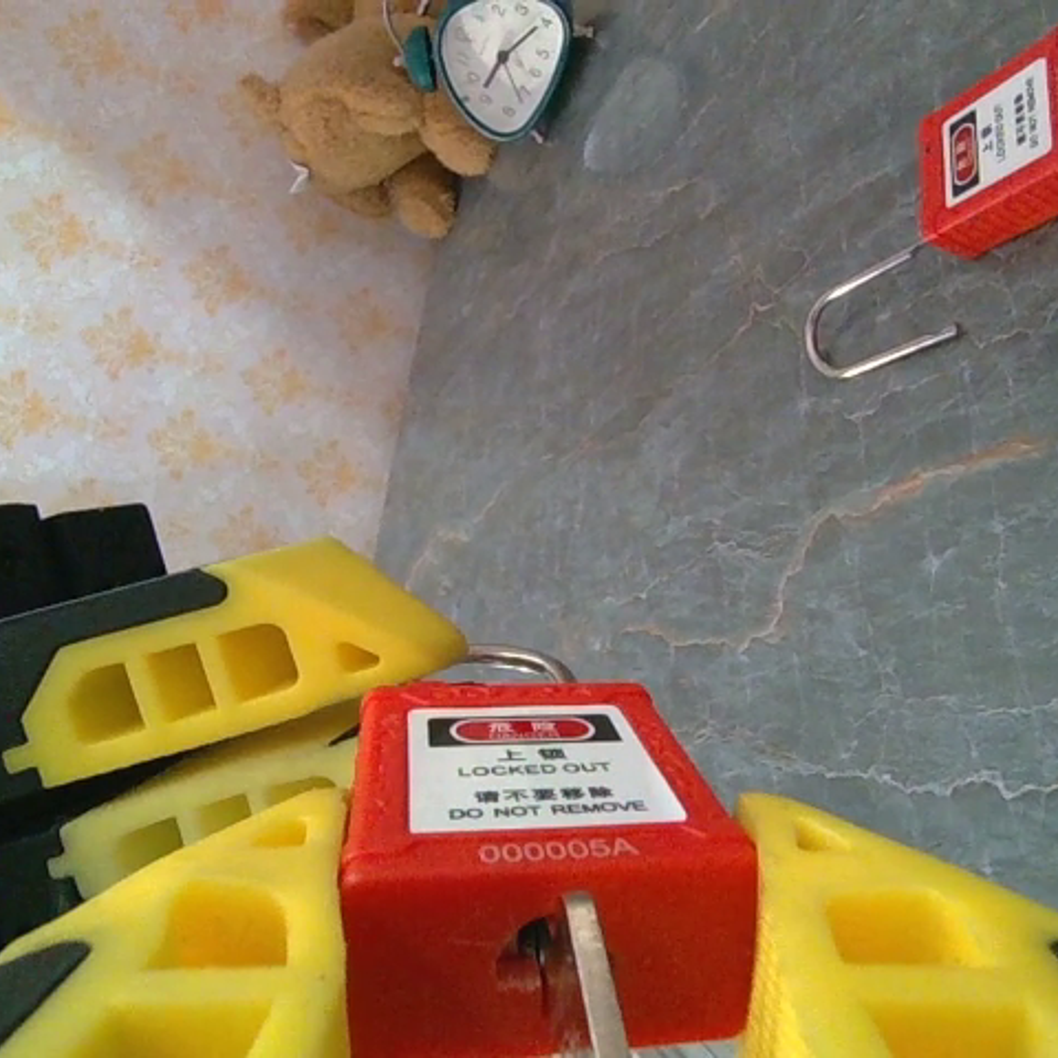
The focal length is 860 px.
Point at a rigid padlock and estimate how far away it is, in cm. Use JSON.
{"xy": [547, 871], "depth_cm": 7.2}
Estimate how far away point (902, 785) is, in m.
0.235
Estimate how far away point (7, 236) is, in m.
0.644
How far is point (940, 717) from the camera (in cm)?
22.8
